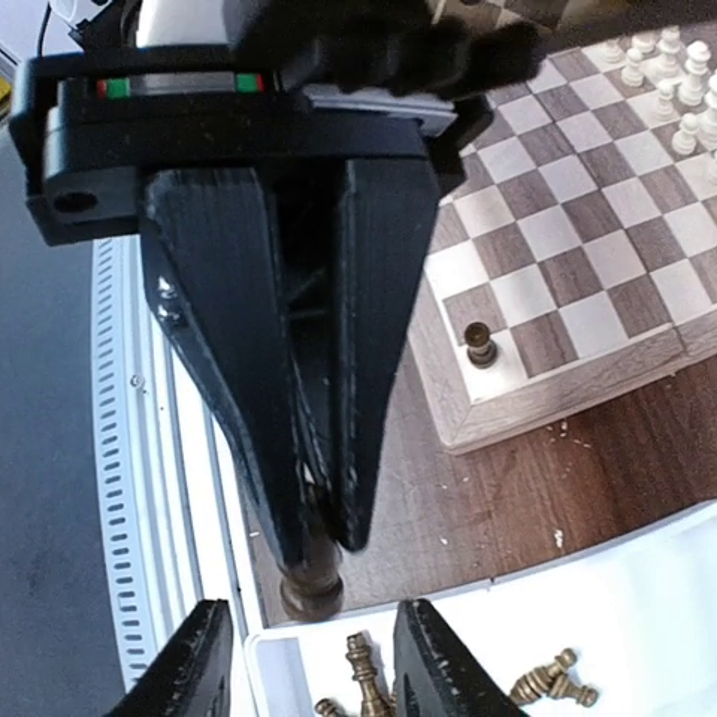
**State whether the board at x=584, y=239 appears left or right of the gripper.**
Pretty sure it's right.

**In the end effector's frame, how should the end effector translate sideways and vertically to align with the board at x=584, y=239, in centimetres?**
In the end effector's frame, pointing the fingers straight at the board at x=584, y=239 calls for a shift of 15.7 centimetres right and 4.5 centimetres up.

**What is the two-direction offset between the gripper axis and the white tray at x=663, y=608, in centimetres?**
The alignment correction needed for the white tray at x=663, y=608 in gripper coordinates is 18.5 centimetres right and 11.3 centimetres down.

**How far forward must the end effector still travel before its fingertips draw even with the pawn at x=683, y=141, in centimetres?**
Estimated 20.5 centimetres.

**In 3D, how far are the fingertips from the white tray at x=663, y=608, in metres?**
The fingertips are 0.226 metres from the white tray at x=663, y=608.

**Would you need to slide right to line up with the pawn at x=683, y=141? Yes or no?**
Yes

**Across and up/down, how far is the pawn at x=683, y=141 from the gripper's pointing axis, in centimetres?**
The sideways and vertical offset from the gripper's axis to the pawn at x=683, y=141 is 23.2 centimetres right and 11.5 centimetres up.

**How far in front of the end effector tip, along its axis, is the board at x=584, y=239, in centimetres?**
The board at x=584, y=239 is 19.7 centimetres ahead.

